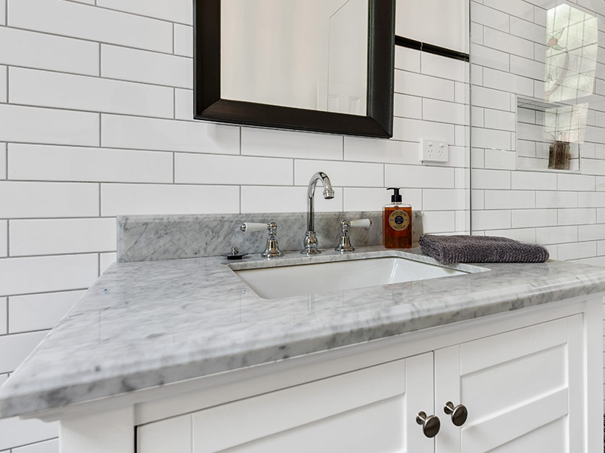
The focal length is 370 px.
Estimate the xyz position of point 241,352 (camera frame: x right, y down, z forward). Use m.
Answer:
(-0.06, 0.13, 0.38)

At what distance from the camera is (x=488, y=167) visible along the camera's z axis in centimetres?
139

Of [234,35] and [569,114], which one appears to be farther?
[569,114]

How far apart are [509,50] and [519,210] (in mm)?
633

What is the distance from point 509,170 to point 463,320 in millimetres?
1103

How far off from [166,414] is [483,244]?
0.71m

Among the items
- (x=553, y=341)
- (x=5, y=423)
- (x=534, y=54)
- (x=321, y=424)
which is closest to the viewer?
(x=321, y=424)

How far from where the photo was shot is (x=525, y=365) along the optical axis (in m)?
0.64

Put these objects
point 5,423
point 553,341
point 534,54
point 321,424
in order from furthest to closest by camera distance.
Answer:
point 534,54
point 5,423
point 553,341
point 321,424

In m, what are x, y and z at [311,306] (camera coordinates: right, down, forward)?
(0.01, 0.11, 0.48)

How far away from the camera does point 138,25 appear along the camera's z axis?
0.95 metres

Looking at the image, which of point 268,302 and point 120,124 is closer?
point 268,302

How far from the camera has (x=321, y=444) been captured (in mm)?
476

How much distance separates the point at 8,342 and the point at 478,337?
0.98 m

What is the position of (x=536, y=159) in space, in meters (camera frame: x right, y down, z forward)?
(0.92, -0.26, 1.38)

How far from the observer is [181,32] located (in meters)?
0.99

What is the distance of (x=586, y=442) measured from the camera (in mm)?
720

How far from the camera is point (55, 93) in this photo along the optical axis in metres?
0.88

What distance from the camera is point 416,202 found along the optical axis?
130 cm

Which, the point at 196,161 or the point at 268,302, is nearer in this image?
the point at 268,302

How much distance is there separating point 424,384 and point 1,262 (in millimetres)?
908

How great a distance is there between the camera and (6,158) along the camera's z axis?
85cm

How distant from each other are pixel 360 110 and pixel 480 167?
56 cm
